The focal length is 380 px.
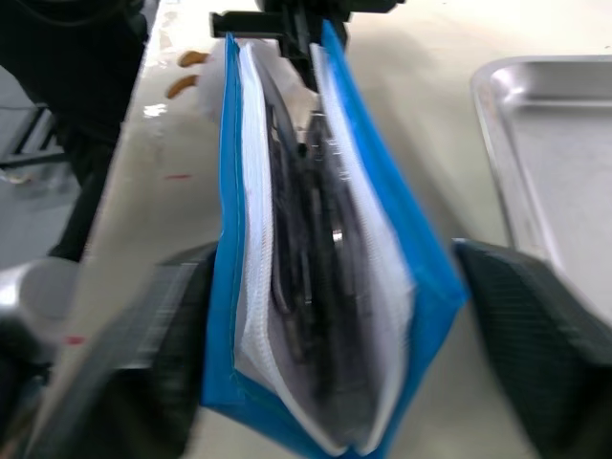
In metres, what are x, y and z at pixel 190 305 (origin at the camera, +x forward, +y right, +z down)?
(0.069, -0.021, 0.014)

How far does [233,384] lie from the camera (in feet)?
0.225

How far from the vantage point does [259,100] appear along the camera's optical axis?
0.132 metres

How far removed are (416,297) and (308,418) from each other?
3.0 cm

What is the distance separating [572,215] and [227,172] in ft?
0.519

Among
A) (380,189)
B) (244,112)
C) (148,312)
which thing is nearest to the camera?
(148,312)

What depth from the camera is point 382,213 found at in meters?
0.081

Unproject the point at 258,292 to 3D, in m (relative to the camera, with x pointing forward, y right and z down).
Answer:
(0.071, -0.009, 0.012)

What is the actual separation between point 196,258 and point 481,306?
6.5 centimetres

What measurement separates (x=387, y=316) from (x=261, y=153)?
6.2 cm

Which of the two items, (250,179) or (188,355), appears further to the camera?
(250,179)

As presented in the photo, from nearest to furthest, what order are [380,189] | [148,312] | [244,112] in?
1. [148,312]
2. [380,189]
3. [244,112]

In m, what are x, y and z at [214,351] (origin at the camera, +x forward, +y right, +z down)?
(0.070, -0.017, 0.023)

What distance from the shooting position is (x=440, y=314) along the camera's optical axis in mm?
65

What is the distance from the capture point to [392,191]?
8.4 cm

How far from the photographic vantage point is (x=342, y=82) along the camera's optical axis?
13.3 centimetres

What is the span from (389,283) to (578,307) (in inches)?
1.26

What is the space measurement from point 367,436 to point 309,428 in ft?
0.039

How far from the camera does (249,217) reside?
0.286 feet

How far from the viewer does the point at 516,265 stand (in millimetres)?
75

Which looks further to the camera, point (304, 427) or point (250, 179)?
point (250, 179)

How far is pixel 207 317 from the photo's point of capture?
2.90 inches

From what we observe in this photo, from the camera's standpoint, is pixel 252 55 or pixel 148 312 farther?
pixel 252 55
